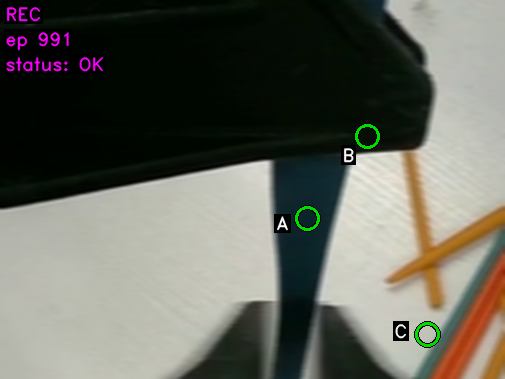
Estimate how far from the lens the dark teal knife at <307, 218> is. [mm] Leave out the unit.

140

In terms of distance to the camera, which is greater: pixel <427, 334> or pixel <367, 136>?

pixel <427, 334>

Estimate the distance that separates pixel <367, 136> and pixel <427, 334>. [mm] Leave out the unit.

299

